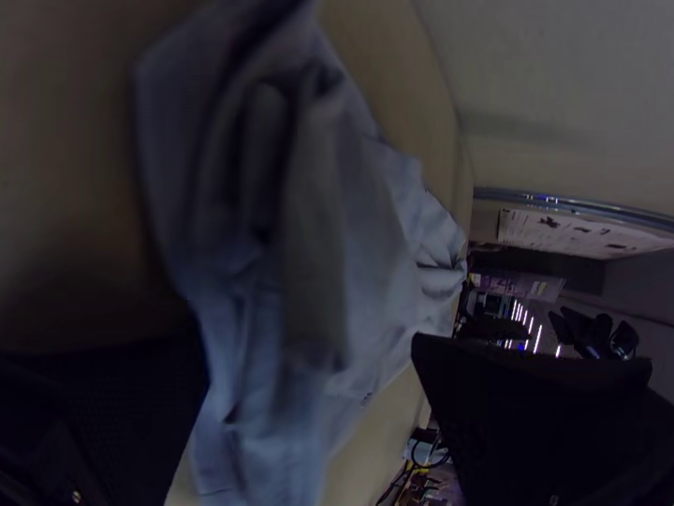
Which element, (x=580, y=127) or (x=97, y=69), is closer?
(x=97, y=69)

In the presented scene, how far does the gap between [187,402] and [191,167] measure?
0.226ft

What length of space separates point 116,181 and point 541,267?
177.14 inches

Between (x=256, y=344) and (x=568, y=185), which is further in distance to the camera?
(x=568, y=185)

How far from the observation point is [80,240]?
62mm

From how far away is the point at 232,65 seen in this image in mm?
93

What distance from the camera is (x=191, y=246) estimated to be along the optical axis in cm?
9.1

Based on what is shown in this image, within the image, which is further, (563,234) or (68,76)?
(563,234)

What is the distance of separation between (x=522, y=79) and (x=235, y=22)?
1.501 ft

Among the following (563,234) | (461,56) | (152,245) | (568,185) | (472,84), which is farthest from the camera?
(563,234)

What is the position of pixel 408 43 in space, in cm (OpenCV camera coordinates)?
(6.8, -19.1, 24.6)

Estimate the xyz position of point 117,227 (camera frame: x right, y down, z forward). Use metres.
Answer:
(-0.057, -0.007, 0.071)

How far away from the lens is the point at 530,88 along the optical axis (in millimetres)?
389

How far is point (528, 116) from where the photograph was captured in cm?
47.2

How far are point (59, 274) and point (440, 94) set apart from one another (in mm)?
433

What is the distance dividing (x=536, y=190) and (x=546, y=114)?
0.493m

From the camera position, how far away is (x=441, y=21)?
30.2cm

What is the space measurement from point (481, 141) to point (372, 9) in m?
0.544

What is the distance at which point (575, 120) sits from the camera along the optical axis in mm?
419

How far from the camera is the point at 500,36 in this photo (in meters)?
0.297

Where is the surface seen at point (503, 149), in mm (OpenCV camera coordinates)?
(381, -235, 643)

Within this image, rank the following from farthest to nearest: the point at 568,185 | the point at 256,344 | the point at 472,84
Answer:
the point at 568,185 > the point at 472,84 > the point at 256,344

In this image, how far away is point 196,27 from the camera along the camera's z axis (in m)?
0.076
